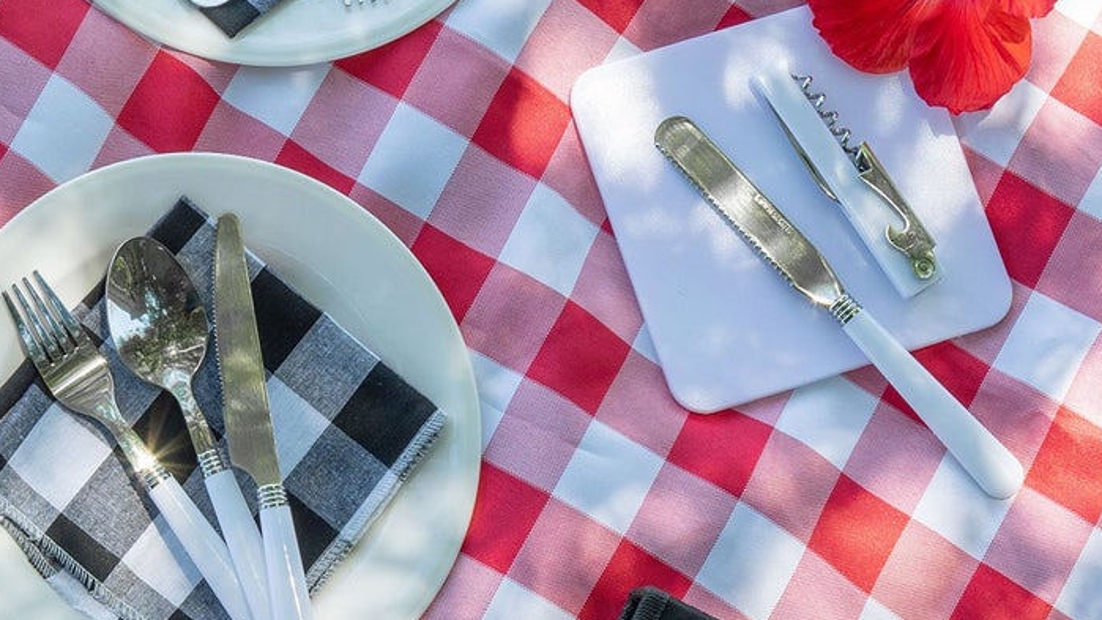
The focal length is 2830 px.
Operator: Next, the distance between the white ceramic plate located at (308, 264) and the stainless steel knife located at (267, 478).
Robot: 9.1 cm
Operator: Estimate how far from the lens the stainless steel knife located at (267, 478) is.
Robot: 113.0 cm
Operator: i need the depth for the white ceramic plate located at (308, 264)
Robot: 115.7 cm
